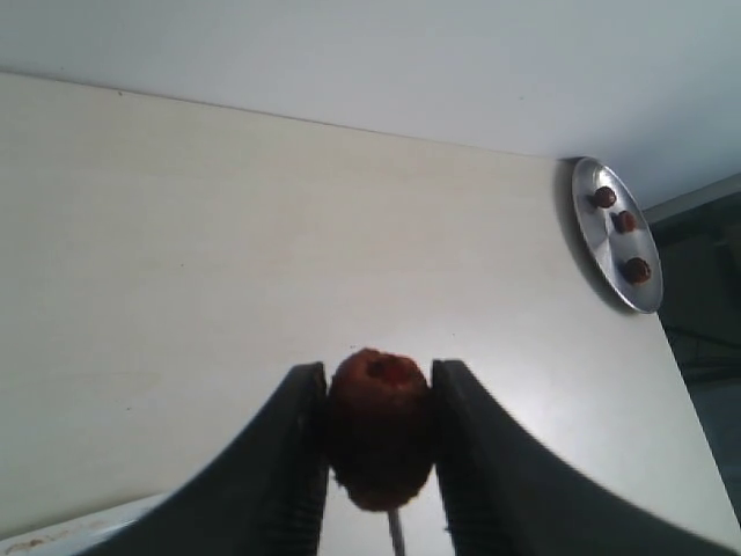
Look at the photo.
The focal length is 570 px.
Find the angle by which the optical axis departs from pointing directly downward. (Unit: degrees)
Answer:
48
